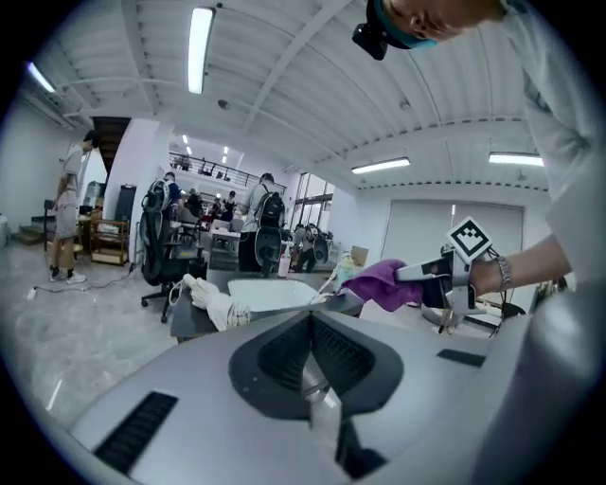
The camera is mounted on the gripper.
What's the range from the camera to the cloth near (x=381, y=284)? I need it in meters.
0.24
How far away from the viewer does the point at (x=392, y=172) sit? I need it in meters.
2.90
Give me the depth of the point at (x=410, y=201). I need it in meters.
3.29
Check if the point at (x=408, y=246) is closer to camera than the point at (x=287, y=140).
no
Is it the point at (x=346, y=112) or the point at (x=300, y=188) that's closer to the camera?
point at (x=346, y=112)
